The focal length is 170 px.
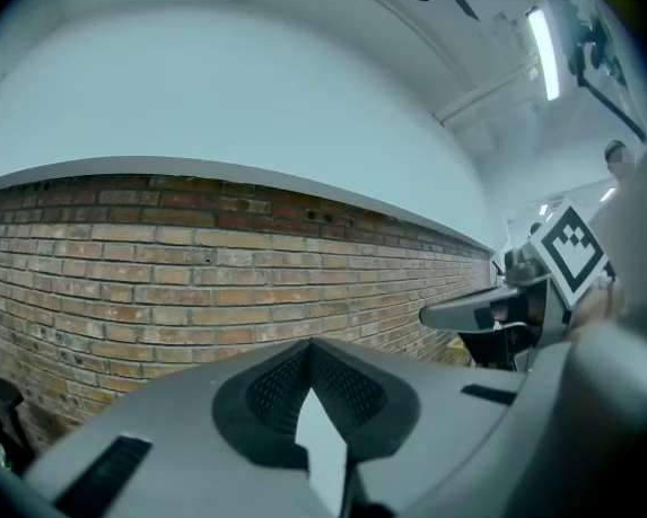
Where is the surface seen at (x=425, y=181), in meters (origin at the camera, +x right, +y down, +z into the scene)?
(0.601, -0.451, 0.882)

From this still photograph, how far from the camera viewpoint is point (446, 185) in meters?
1.097

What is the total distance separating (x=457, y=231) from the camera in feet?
3.623

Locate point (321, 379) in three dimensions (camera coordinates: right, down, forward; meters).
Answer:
(0.000, 0.071, 0.088)

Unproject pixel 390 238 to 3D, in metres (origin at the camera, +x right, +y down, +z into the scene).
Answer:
(0.342, -0.103, 0.850)

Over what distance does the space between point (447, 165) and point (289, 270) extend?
1631 mm

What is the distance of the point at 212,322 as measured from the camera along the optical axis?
1.377ft

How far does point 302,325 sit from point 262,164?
51.7 centimetres

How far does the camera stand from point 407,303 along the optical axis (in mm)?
873

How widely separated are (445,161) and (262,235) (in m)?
1.629

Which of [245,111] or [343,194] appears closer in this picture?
[245,111]

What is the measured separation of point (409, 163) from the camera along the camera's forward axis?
2.670ft

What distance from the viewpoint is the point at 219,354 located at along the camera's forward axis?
1.361 feet

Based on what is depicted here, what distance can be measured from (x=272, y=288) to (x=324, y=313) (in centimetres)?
21.5

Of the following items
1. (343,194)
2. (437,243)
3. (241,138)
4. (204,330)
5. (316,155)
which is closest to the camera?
(241,138)

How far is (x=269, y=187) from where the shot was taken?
552mm

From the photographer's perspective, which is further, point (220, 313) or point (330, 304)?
point (330, 304)

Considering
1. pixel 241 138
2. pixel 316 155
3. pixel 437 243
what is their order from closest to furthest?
pixel 241 138 → pixel 316 155 → pixel 437 243

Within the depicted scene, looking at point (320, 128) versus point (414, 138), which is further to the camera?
point (414, 138)

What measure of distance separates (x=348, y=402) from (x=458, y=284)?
69.00 inches

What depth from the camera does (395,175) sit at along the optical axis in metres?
0.715

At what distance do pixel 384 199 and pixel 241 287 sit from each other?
2.003 ft

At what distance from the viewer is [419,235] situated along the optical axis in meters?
1.016
